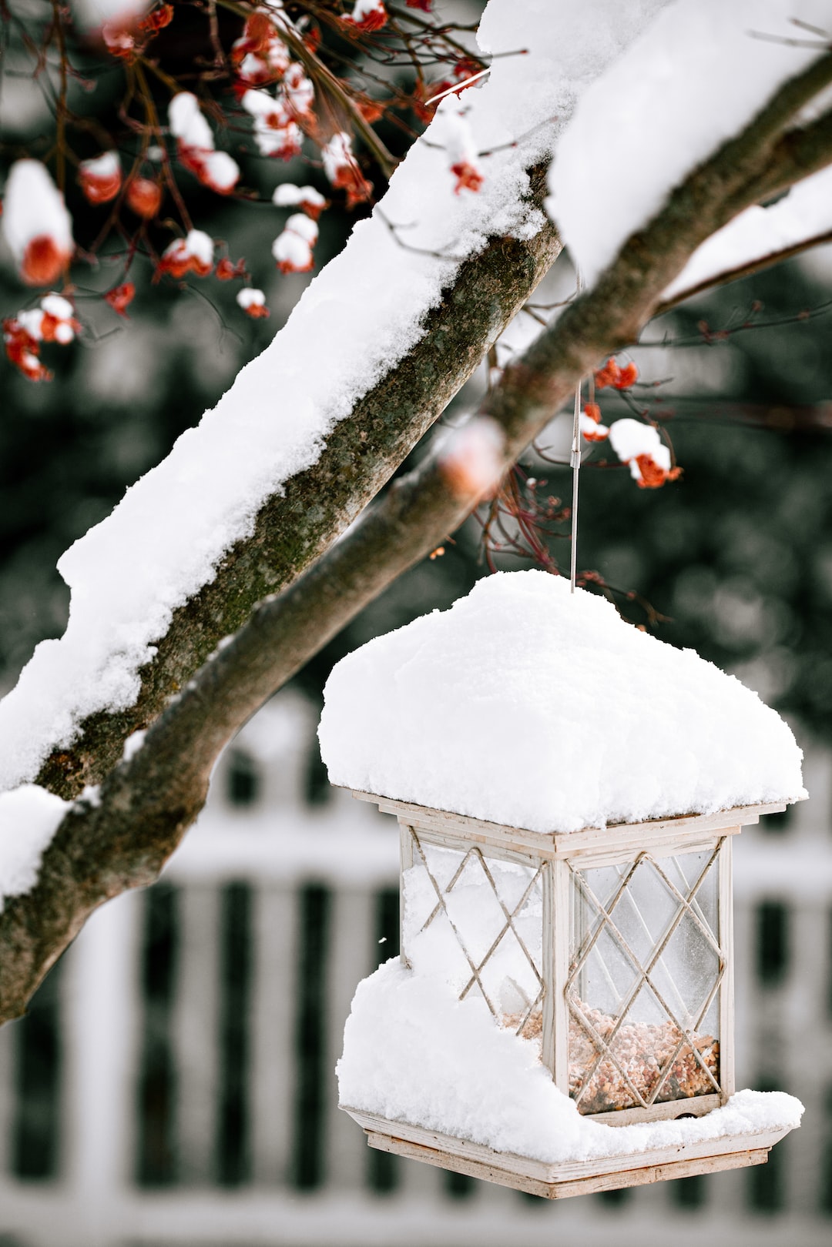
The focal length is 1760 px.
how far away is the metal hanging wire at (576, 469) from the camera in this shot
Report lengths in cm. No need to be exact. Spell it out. one hundred two centimetres
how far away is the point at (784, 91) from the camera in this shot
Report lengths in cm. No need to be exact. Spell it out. seventy-three centimetres
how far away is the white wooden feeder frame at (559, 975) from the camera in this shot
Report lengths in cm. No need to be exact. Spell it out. ninety-four centimetres
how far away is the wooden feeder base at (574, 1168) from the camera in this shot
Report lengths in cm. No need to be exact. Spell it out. ninety centimetres
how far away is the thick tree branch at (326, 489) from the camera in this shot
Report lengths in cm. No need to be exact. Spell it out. one hundred six centimetres
